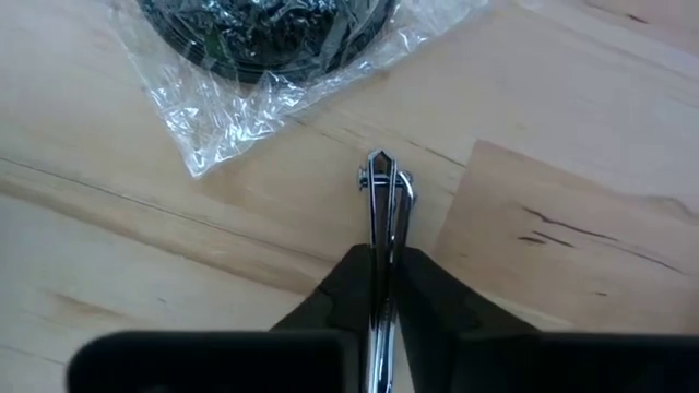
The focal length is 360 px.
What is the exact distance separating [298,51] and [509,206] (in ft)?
0.23

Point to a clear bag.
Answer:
(262, 44)

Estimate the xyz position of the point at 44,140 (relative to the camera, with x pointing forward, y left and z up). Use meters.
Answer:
(0.092, 0.080, 0.015)

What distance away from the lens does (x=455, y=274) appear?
0.336ft

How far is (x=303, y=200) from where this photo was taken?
97mm

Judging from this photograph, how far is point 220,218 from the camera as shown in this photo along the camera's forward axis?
9.7 centimetres

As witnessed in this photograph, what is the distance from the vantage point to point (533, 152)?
3.84 inches

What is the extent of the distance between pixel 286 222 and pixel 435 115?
5.0 centimetres

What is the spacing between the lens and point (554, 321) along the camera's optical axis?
0.11m

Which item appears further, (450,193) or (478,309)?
(450,193)

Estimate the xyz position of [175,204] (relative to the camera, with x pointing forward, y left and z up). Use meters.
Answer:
(0.096, 0.047, -0.002)

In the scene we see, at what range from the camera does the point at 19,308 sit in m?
0.10

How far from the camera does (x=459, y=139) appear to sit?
0.316 feet

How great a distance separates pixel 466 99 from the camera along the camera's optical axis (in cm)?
9.5

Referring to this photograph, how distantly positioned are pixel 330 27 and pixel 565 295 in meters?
0.10

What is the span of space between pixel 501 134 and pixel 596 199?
34 millimetres

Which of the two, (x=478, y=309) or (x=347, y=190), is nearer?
(x=478, y=309)
